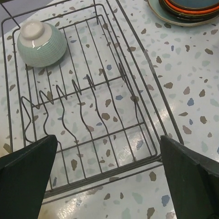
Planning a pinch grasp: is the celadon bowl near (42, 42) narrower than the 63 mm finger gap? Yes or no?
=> No.
